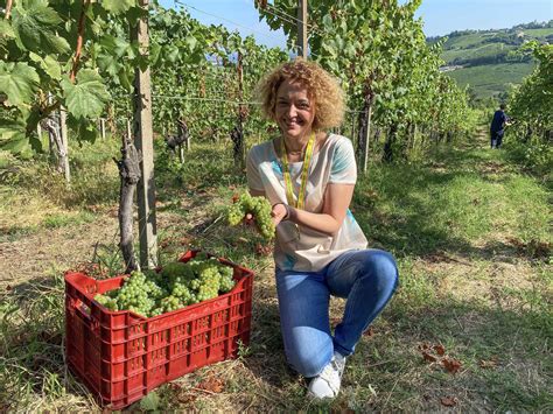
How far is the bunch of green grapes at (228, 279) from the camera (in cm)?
244.7
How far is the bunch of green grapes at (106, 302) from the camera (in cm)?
224.8
